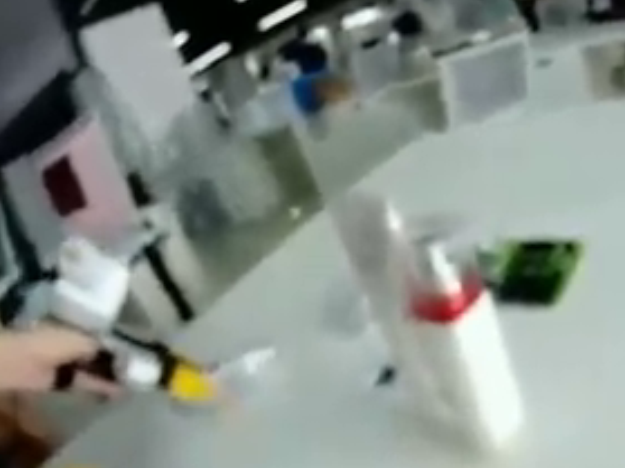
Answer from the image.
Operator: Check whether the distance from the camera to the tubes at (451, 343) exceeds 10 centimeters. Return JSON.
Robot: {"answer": true}
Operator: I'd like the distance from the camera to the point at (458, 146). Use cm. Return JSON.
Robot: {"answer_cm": 100.5}
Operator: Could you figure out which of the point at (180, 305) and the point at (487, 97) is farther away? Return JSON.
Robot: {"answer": "point at (487, 97)"}
